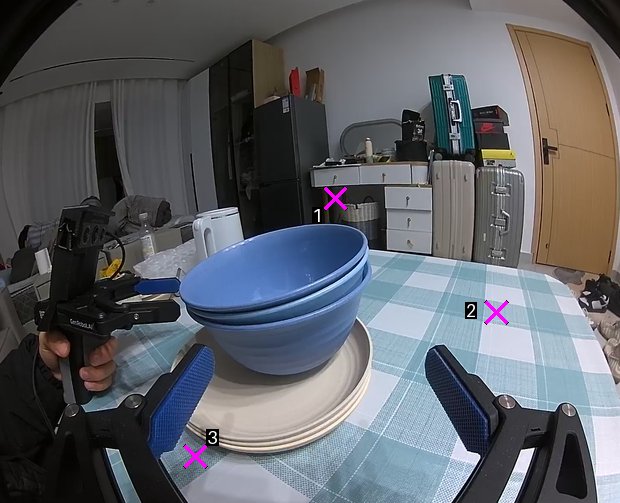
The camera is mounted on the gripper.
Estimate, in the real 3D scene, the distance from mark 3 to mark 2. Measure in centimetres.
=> 45.8 cm
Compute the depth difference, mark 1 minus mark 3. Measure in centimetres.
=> 239.2 cm
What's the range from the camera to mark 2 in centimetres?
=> 33.1 cm
